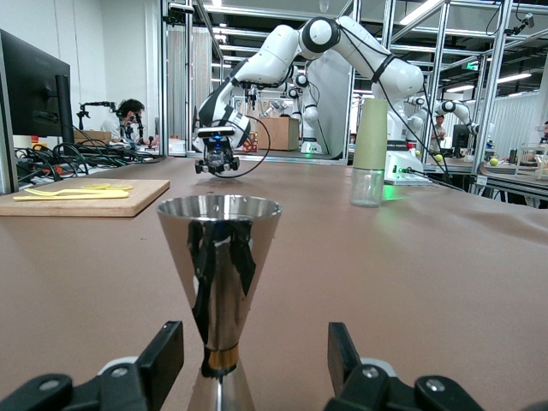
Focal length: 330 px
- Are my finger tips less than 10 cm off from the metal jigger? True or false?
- True.
